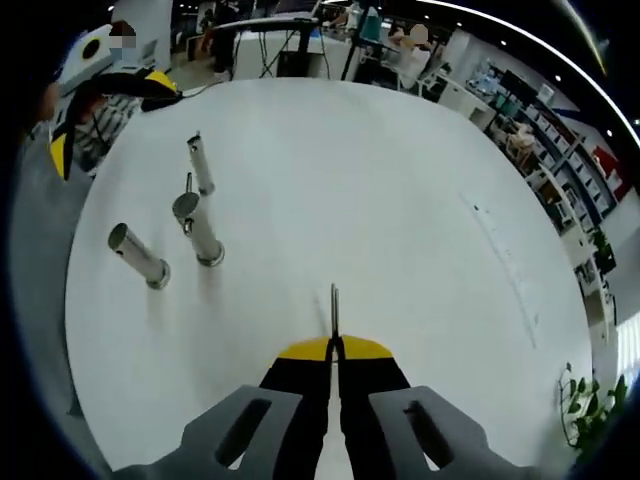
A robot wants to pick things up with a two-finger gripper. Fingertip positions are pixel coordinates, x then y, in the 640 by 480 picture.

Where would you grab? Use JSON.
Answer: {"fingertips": [[182, 173], [218, 160]]}

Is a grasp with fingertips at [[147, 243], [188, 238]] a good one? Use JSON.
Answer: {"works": false, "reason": "finger_hits_object"}

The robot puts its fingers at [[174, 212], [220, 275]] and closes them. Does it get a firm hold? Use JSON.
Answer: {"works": true}

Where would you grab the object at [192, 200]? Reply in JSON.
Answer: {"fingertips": [[174, 232], [223, 239]]}

